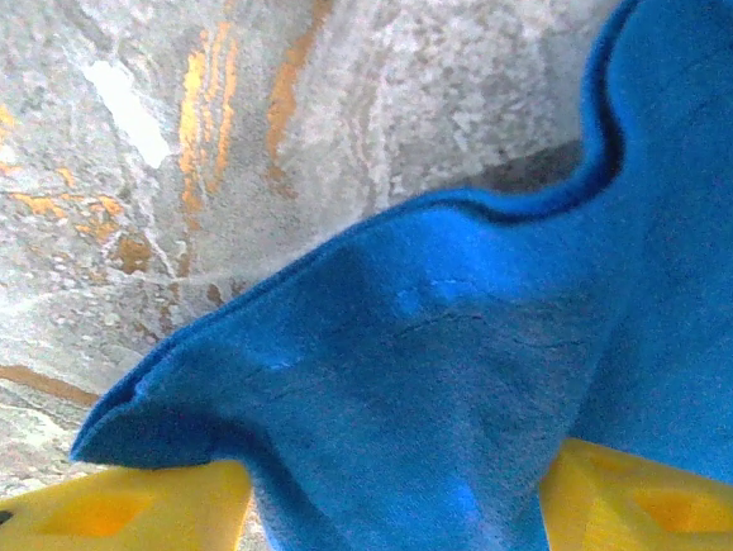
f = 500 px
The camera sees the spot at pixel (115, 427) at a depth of 7.5 centimeters.
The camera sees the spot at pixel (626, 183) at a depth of 6.3 centimeters.
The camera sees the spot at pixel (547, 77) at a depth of 6.2 centimeters.
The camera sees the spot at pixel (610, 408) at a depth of 8.9 centimeters.
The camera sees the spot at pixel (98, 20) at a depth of 5.7 centimeters.
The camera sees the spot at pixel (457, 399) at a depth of 7.8 centimeters.
